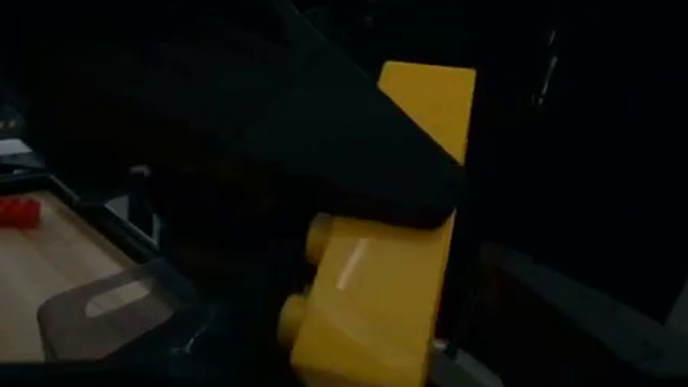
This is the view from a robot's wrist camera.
Operator: what's the real distance the point at (73, 239) to the point at (433, 101)
A rough figure will do.
Robot: 56 cm
Operator: How far back from the lens is the point at (306, 10)? A rough figure will do.
Robot: 18 cm
Operator: What is the depth value of the point at (73, 239)? A rough figure will do.
Robot: 56 cm
